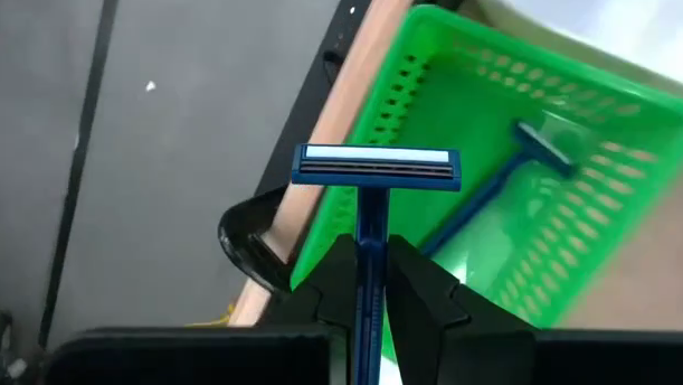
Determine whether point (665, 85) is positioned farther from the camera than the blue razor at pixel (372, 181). Yep
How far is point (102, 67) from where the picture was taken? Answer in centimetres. 144.0cm
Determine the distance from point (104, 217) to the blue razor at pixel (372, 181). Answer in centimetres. 187.7cm
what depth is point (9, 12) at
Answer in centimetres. 156.8cm
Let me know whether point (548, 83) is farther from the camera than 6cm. Yep
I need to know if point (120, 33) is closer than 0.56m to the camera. Nope
